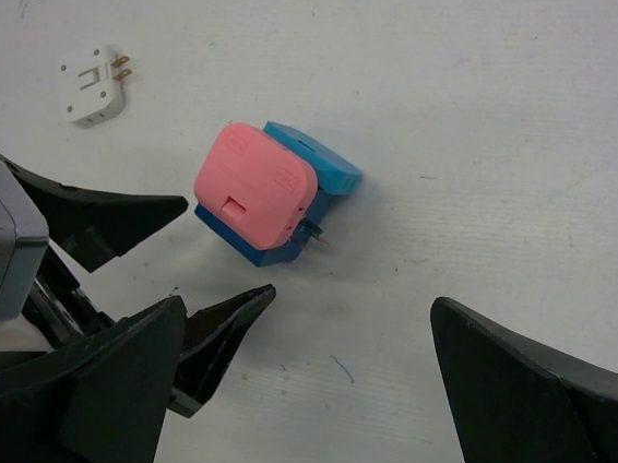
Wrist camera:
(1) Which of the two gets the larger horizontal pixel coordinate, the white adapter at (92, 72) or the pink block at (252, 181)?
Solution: The pink block.
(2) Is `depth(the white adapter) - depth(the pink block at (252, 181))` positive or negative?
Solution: Positive.
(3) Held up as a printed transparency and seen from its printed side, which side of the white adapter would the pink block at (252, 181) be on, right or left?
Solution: Right.
